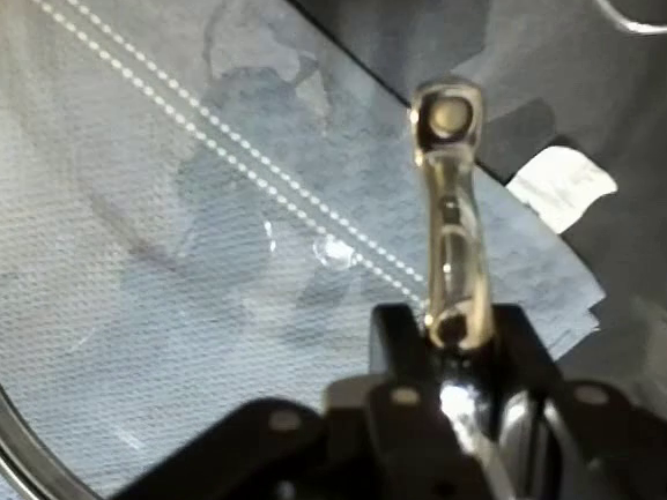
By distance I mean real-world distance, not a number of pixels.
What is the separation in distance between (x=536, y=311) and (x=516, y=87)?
0.362 ft

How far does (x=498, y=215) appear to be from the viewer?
15.34 inches

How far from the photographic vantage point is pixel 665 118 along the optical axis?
37.8 centimetres

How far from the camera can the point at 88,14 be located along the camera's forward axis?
347 millimetres

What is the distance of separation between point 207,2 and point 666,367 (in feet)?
0.931

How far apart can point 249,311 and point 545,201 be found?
14.7 centimetres

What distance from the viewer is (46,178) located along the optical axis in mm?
374

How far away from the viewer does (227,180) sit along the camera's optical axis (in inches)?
14.91

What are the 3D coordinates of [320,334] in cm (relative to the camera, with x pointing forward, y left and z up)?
(41.4, 0.7, -4.2)

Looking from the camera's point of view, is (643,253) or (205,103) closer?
(205,103)

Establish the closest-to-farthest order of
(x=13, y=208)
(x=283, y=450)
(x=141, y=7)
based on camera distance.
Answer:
(x=283, y=450), (x=141, y=7), (x=13, y=208)

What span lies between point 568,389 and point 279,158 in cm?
25.7

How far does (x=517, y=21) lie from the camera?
358mm

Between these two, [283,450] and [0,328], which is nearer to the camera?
[283,450]

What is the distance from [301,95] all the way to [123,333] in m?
0.145

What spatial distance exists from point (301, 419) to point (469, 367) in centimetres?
4.6

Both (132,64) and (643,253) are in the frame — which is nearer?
(132,64)

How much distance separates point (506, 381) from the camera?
0.500 feet

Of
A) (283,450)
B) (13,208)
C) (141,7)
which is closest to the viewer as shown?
(283,450)

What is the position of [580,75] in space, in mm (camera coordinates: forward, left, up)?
(369, -105, 74)

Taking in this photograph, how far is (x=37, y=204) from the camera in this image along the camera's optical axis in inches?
14.93

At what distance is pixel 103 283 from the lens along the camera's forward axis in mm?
395

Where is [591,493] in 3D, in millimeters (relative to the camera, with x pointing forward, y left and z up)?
(114, -34, -33)
